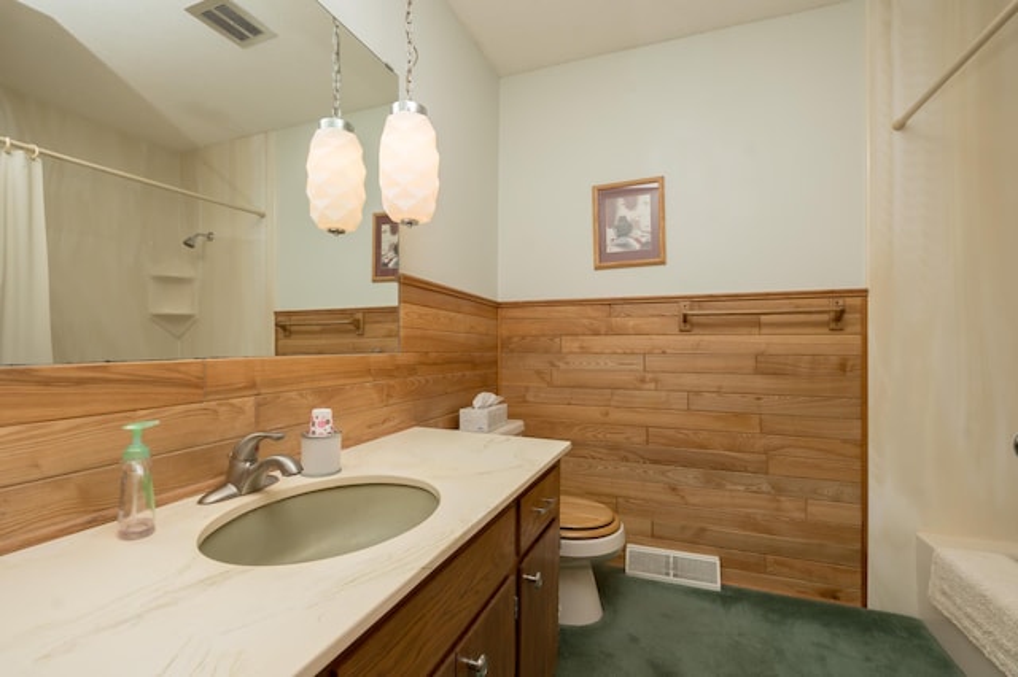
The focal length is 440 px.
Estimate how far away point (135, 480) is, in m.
0.700
